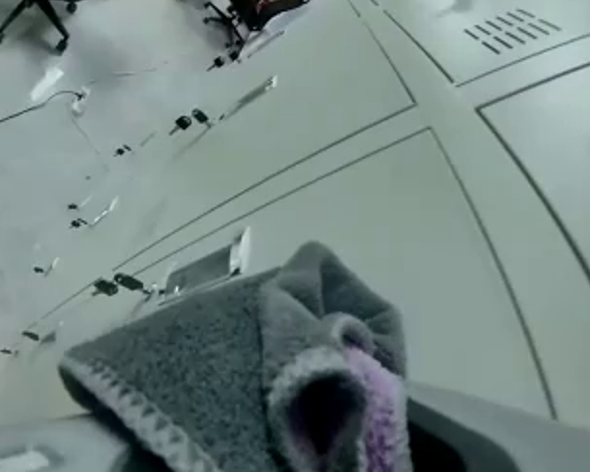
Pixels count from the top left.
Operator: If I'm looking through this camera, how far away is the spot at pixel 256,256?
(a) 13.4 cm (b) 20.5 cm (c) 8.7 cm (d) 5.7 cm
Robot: b
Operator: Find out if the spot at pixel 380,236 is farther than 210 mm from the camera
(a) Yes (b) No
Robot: b
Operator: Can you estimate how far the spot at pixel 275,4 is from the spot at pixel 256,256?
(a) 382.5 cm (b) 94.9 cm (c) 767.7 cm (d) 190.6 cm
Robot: a
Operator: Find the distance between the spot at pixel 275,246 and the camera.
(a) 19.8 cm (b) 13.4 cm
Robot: a
